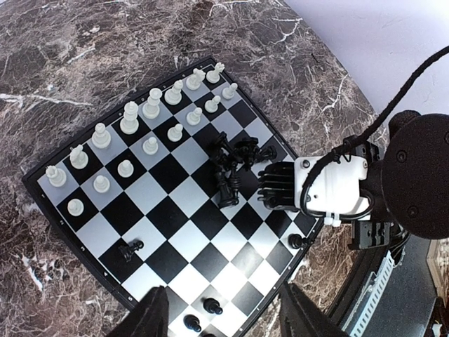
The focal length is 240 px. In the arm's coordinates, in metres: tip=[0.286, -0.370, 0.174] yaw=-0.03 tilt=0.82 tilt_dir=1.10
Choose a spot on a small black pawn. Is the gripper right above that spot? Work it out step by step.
Small black pawn: pixel (191, 321)
Where the gripper would land: (162, 267)
Offset right in the image ≈ 0.028 m
Offset up in the image ≈ -0.057 m
Image right, in the arm's axes = (cos(yaw), sin(yaw)) = (cos(-0.03), sin(-0.03)) = (1.000, -0.030)
Image up, in the arm's axes = (-sin(yaw), cos(yaw)) = (0.030, 1.000)
Move = offset right × image right + offset up × image up = 0.028 × (1.000, -0.030) + (-0.057) × (0.030, 1.000) = (0.026, -0.058) m
Goal = tip + move = (0.286, -0.370) + (0.026, -0.058) = (0.312, -0.428) m
Distance to move = √(0.026² + (-0.058)²) = 0.064 m
Lined up (within 0.02 m)? 0.064 ≥ 0.02, so no
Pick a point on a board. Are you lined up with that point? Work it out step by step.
Board: pixel (231, 255)
Where the gripper would land: (162, 267)
Offset right in the image ≈ 0.075 m
Offset up in the image ≈ 0.010 m
Image right, in the arm's axes = (cos(yaw), sin(yaw)) = (cos(-0.03), sin(-0.03)) = (1.000, -0.030)
Image up, in the arm's axes = (-sin(yaw), cos(yaw)) = (0.030, 1.000)
Move = offset right × image right + offset up × image up = 0.075 × (1.000, -0.030) + 0.010 × (0.030, 1.000) = (0.075, 0.008) m
Goal = tip + move = (0.286, -0.370) + (0.075, 0.008) = (0.361, -0.362) m
Distance to move = √(0.075² + 0.008²) = 0.075 m
Lined up (within 0.02 m)? 0.075 ≥ 0.02, so no
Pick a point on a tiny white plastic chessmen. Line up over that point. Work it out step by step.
Tiny white plastic chessmen: pixel (57, 175)
Where the gripper would land: (162, 267)
Offset right in the image ≈ -0.106 m
Offset up in the image ≈ 0.077 m
Image right, in the arm's axes = (cos(yaw), sin(yaw)) = (cos(-0.03), sin(-0.03)) = (1.000, -0.030)
Image up, in the arm's axes = (-sin(yaw), cos(yaw)) = (0.030, 1.000)
Move = offset right × image right + offset up × image up = -0.106 × (1.000, -0.030) + 0.077 × (0.030, 1.000) = (-0.104, 0.080) m
Goal = tip + move = (0.286, -0.370) + (-0.104, 0.080) = (0.182, -0.290) m
Distance to move = √((-0.104)² + 0.080²) = 0.131 m
Already lined up (within 0.02 m)? 0.131 ≥ 0.02, so no
